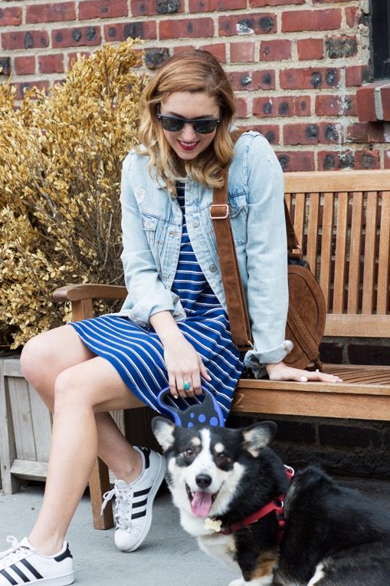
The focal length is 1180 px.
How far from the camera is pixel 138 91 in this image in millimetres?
4939

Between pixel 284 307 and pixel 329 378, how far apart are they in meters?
0.28

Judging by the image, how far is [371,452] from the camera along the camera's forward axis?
5.04 meters

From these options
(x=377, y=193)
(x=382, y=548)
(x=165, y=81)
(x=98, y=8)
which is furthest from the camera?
(x=98, y=8)

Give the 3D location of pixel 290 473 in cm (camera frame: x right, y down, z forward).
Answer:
(29, 55, 365)

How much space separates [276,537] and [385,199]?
1631mm

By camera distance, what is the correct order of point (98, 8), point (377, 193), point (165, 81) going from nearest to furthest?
point (165, 81)
point (377, 193)
point (98, 8)

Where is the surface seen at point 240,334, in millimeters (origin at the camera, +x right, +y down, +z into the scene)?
(152, 140, 3987)

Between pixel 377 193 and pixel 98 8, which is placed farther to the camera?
pixel 98 8

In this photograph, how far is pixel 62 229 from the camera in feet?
15.4

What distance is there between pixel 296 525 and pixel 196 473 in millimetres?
332

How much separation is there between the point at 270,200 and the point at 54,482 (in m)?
1.17

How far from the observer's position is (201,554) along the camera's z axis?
406cm

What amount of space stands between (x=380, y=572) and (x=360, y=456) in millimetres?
1909

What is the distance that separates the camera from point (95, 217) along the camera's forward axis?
4.70 meters

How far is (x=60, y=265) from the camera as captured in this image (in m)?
4.82

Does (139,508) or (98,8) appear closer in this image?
(139,508)

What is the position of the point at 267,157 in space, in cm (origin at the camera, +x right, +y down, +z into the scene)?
(24, -46, 401)

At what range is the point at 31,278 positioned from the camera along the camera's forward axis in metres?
4.77

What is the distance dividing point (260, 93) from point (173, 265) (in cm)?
139

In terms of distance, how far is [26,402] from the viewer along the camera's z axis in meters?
4.84

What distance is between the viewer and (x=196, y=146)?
154 inches

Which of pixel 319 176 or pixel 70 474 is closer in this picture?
pixel 70 474
